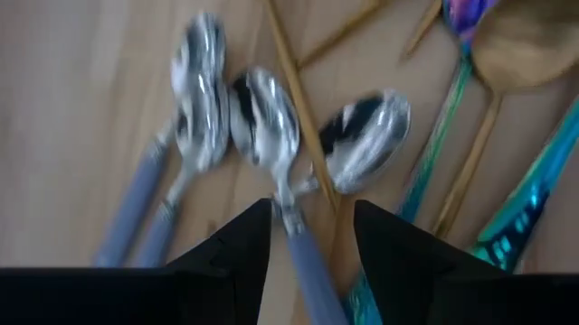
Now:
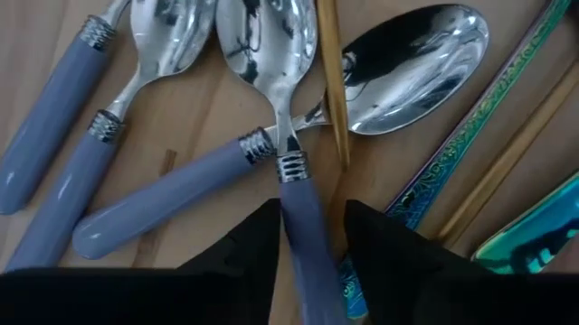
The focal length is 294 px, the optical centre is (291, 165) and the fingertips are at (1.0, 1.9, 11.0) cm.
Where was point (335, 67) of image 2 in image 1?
[315, 148]
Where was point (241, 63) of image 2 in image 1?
[249, 155]
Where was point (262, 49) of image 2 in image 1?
[263, 145]
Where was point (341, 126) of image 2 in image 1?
[327, 186]
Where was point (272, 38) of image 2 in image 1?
[268, 136]
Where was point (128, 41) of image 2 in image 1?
[175, 153]
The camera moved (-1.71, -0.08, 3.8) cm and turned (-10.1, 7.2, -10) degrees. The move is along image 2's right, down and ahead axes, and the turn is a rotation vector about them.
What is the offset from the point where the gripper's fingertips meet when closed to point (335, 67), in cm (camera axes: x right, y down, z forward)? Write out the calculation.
In image 1: (315, 148)
Lens distortion: small
Without the rotation = (315, 148) rotated by (10.1, -7.2, 10) degrees = (285, 97)
Disparity in x = 285 - 335 = -50 px
Pixels from centre = 285 - 291 = -6 px
Depth = (focal length * move right - pixels from centre * move ahead) / disparity = (294 * (-1.71) - (-6) * 3.8) / (-50) = (-502.74 - (-22.8)) / (-50) = -479.94 / (-50) = 9.6 cm
Right of the camera = (x - centre x) * depth / focal length = (335 - 291) * 9.6 / 294 = 1.4 cm
Down from the camera = (y - centre y) * depth / focal length = (67 - 165) * 9.6 / 294 = -3.2 cm
Offset = (right, down, depth) - fingertips = (1.4, -3.2, 9.6) - (1.0, 1.9, 11.0) = (0.4, -5.1, -1.4) cm
Would the fingertips close on that exact spot? no
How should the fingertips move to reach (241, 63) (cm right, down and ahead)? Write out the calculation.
In image 1: (249, 155)
Lens distortion: small
Without the rotation = (249, 155) rotated by (10.1, -7.2, 10) degrees = (216, 91)
Disparity in y = 91 - 63 = 28 px
Pixels from centre = 91 - 165 = -74 px
Depth = (focal length * move down - pixels from centre * move ahead) / disparity = (294 * (-0.08) - (-74) * 3.8) / 28 = (-23.52 - (-281.2)) / 28 = 257.68 / 28 = 9.2 cm
Right of the camera = (x - centre x) * depth / focal length = (241 - 291) * 9.2 / 294 = -1.6 cm
Down from the camera = (y - centre y) * depth / focal length = (63 - 165) * 9.2 / 294 = -3.2 cm
Offset = (right, down, depth) - fingertips = (-1.6, -3.2, 9.2) - (1.0, 1.9, 11.0) = (-2.6, -5.1, -1.8) cm
Would the fingertips close on that exact spot? no
